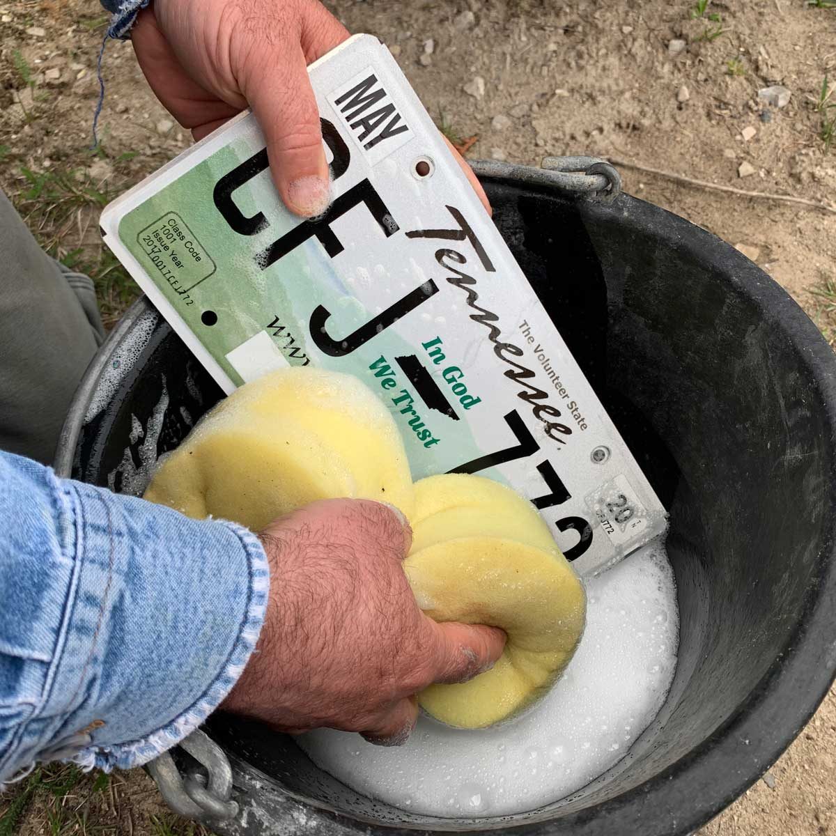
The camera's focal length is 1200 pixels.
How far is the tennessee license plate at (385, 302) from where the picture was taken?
Approximately 59.1cm.
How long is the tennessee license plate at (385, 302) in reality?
Roughly 29.5cm at its longest.
